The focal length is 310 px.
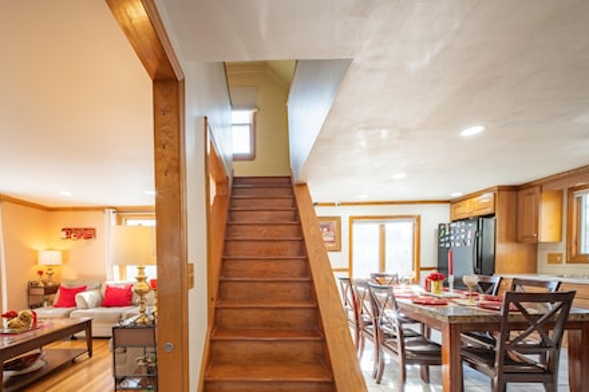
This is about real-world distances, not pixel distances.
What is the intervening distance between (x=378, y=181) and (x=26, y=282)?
6300 mm

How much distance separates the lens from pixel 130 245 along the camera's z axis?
7.20ft

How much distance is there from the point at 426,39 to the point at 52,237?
6.93 meters

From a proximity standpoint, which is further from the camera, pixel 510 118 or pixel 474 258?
pixel 474 258

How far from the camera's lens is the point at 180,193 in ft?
4.81

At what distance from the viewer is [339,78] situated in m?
1.97

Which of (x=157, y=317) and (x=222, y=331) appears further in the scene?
(x=222, y=331)

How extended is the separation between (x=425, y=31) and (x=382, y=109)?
771 millimetres

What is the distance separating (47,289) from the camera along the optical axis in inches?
194

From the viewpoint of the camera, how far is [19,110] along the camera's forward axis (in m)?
2.09

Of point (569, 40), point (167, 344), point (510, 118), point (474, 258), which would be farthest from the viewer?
point (474, 258)

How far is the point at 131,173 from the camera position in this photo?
12.6 feet

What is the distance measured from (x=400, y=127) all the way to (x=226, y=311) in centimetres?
204

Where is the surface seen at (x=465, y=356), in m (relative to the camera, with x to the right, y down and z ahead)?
(1.31, 1.28, 2.47)

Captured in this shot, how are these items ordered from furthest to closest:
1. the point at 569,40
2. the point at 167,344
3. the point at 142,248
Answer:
1. the point at 142,248
2. the point at 569,40
3. the point at 167,344

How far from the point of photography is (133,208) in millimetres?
5977

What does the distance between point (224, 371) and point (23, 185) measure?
4.27 m

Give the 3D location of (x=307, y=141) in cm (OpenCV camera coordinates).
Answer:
(9, -52, 320)

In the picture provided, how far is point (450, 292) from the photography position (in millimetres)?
3386

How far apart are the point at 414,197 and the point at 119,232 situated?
530cm

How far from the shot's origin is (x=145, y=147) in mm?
3024

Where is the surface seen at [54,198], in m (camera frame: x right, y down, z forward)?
(-4.29, 0.06, 4.96)

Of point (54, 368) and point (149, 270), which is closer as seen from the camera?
point (54, 368)
